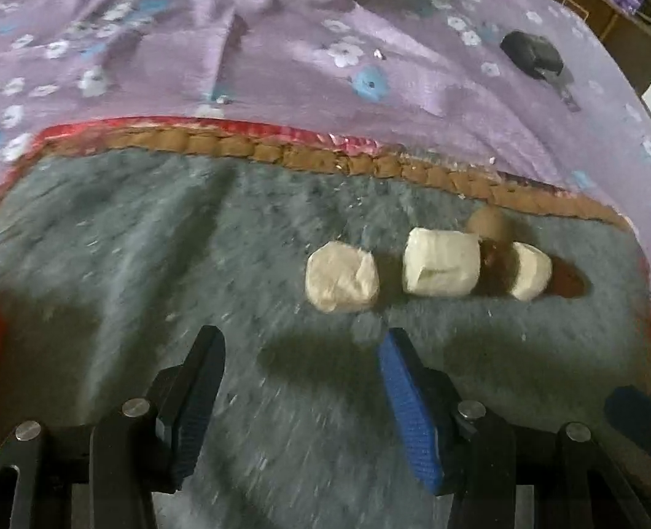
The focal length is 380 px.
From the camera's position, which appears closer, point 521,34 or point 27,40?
point 27,40

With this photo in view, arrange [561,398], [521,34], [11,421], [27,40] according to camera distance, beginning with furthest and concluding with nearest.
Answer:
[521,34] → [27,40] → [561,398] → [11,421]

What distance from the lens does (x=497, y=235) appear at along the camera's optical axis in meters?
0.155

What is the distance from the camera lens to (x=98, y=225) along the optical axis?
0.142 meters

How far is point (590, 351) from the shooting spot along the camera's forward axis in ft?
0.528

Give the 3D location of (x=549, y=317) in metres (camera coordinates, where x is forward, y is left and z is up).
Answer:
(0.165, -0.113, -0.027)

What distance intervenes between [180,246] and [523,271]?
5.79 inches

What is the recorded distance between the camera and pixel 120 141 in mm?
154

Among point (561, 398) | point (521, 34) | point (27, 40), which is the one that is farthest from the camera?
point (521, 34)

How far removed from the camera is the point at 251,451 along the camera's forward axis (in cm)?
12.0

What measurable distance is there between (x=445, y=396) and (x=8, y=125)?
26.3 cm

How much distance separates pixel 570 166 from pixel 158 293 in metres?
0.272

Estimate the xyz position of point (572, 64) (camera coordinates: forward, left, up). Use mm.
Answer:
(309, -278, 214)

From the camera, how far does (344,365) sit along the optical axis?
14.0 cm

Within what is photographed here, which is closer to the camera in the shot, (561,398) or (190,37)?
(561,398)

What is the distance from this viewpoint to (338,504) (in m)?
0.117

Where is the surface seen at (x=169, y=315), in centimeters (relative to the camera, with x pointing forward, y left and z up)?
(13.4, 5.8, -2.0)

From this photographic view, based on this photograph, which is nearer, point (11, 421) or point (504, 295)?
point (11, 421)

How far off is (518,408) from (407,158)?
13.0 centimetres

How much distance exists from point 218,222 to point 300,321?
0.174ft

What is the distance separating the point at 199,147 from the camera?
15.9 centimetres

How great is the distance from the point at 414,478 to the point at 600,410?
112 mm

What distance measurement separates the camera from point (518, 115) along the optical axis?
0.238m
